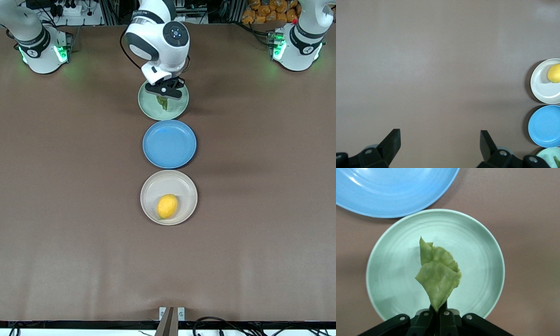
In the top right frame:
<question>Work out how far the cream-white plate at 544,89 is from the blue plate at 546,126. Give it in cm. Leave out the unit.</question>
<answer>16.6</answer>
<question>What's the depth of the lemon at 554,72 in this frame (cm)? Leave out the unit.</question>
<answer>54.7</answer>
<question>How far is the point at 484,80 from me, looking through this camera (cm)? Leave out the unit.</question>
<answer>58.9</answer>
<question>How long would a straight line from the lemon at 554,72 to the point at 392,75 be (cm)? Leave out the unit.</question>
<answer>67.4</answer>
<question>what is distance of the cream-white plate at 544,89 to the camera
Give it in cm. Leave out the unit.</question>
<answer>58.5</answer>
<question>From where this photo was taken, how far away is the blue plate at 546,126 (cm)? Leave out the unit.</question>
<answer>60.0</answer>
